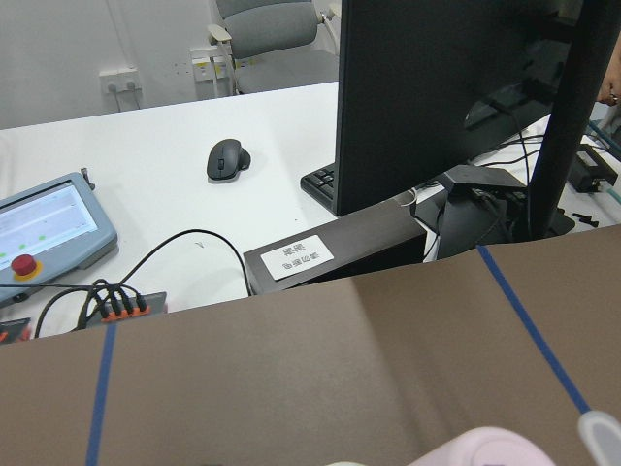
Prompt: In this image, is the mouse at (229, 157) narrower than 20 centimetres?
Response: Yep.

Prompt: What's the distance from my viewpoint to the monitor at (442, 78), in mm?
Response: That's 446 millimetres.

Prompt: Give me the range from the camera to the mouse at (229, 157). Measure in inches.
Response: The depth is 31.4 inches.

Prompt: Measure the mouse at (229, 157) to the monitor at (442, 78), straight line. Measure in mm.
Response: Looks like 447 millimetres.

